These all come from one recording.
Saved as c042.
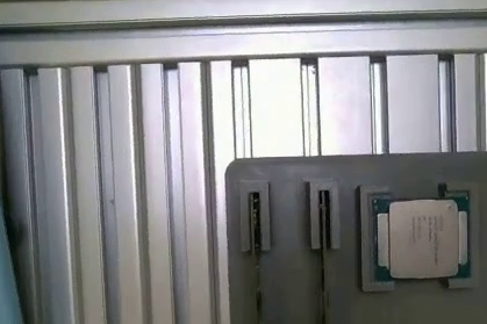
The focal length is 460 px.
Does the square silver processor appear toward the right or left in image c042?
Right
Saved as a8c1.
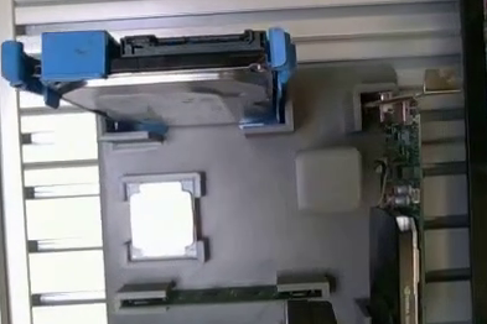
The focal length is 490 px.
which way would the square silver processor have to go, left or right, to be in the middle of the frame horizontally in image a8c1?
Right
